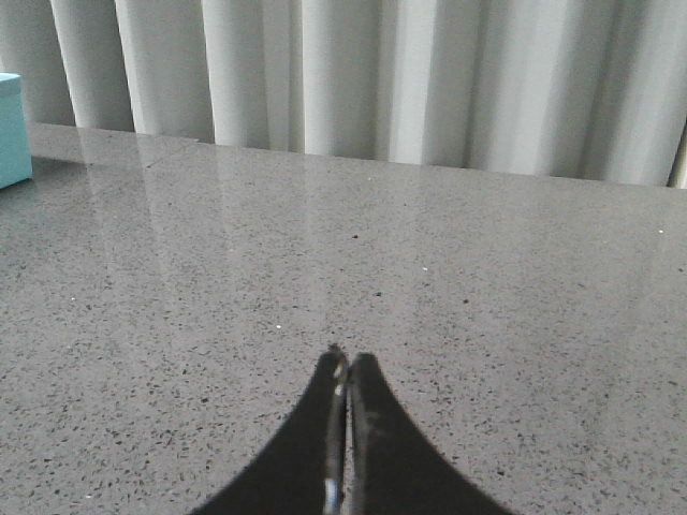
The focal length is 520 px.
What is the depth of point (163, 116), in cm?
68.9
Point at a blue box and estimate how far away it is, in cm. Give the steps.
Position in the image: (12, 128)
Edge pixels: (16, 73), (16, 182)
Apparent size = 182 - 73 = 109 px
Real size ≈ 10.7 cm
Depth = focal length · real size / apparent size = 520 · 10.7 / 109 = 51.0 cm
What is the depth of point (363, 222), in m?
0.48
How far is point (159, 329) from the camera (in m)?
0.33
